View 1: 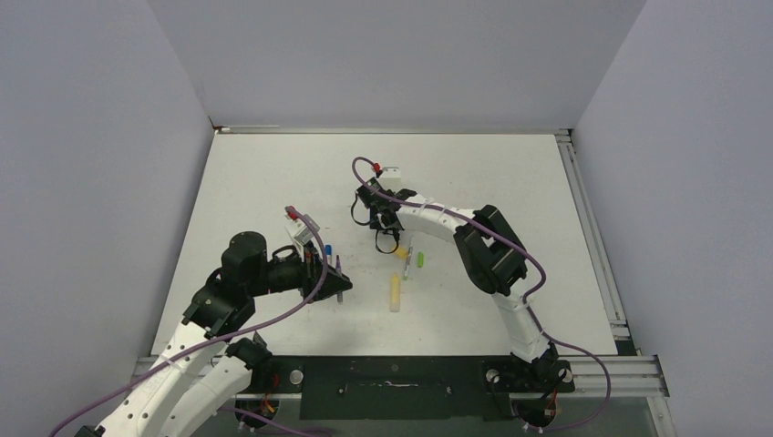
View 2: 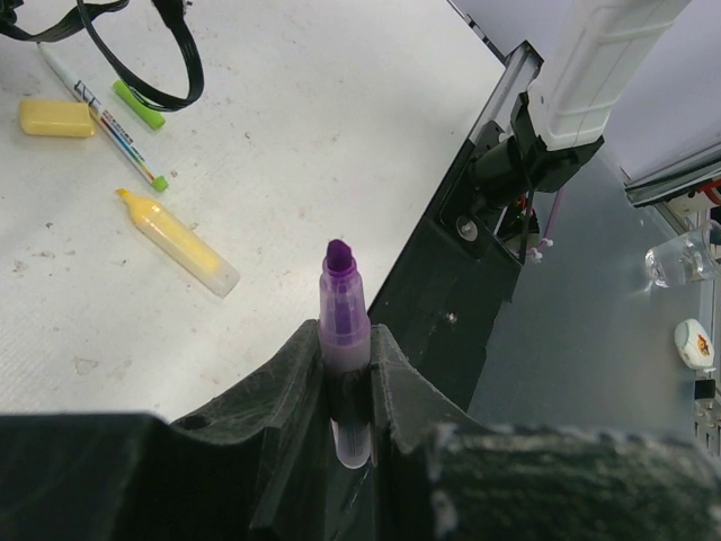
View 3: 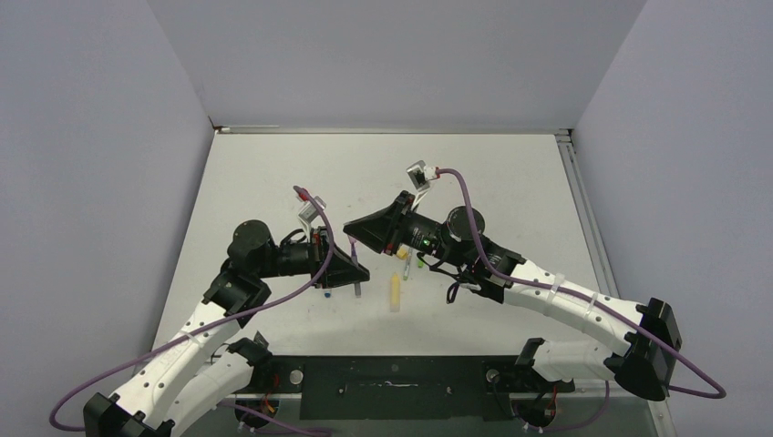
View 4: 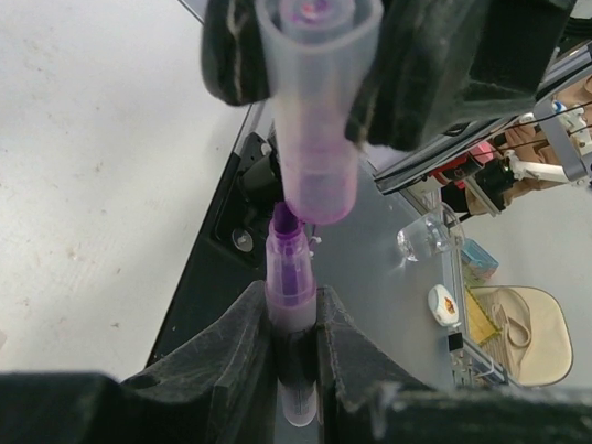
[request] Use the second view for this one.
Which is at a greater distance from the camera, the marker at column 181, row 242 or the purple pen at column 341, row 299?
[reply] The marker
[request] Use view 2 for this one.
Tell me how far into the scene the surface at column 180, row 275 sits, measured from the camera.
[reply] 35.5 cm
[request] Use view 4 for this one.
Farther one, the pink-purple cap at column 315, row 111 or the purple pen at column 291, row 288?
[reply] The purple pen
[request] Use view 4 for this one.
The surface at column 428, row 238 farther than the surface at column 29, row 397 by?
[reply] 81.5 cm
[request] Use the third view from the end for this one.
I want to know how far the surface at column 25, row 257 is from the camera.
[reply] 30.6 cm
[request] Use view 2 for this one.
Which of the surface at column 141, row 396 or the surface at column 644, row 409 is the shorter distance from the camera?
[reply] The surface at column 141, row 396
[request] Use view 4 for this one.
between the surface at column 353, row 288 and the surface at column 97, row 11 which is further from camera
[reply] The surface at column 353, row 288
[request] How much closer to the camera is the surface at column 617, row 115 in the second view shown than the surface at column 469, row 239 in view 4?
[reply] 227.0 cm
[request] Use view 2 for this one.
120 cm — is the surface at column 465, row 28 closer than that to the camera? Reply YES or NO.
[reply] YES
